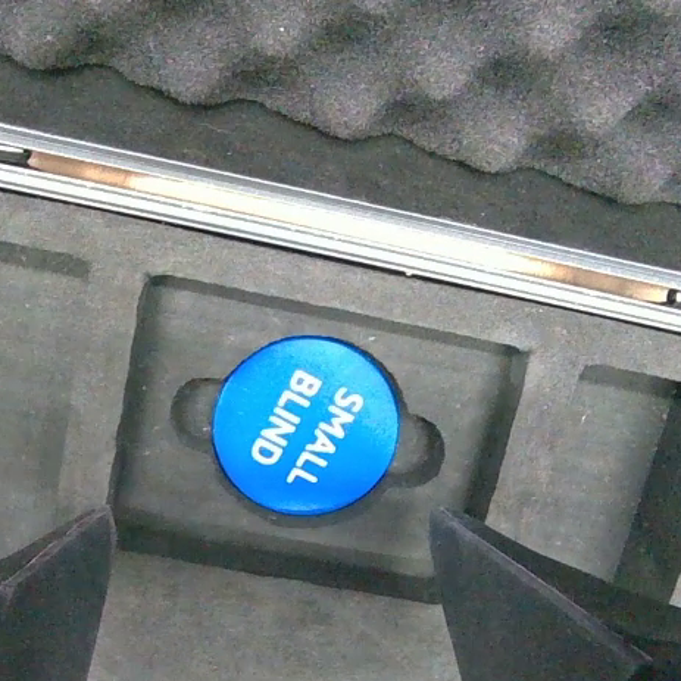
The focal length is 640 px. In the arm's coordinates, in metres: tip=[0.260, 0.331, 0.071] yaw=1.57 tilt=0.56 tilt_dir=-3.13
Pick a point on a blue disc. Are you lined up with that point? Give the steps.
Blue disc: at (308, 408)
Spot straight below the gripper: (272, 480)
Offset right in the picture ≈ 0.009 m
Offset up in the picture ≈ 0.020 m
Picture right, in the arm's axes = (cos(yaw), sin(yaw)) = (cos(1.57), sin(1.57)) = (0.001, 1.000)
Picture up, in the arm's axes = (-sin(yaw), cos(yaw)) = (-1.000, 0.001)
Move = offset right · picture right + offset up · picture up = 0.009 · (0.001, 1.000) + 0.020 · (-1.000, 0.001) = (-0.020, 0.009) m
Goal = tip + move = (0.260, 0.331) + (-0.020, 0.009) = (0.240, 0.340) m
Length of the move = √((-0.020)² + 0.009²) = 0.022 m
Lined up (within 0.02 m)? 0.022 ≥ 0.02, so no
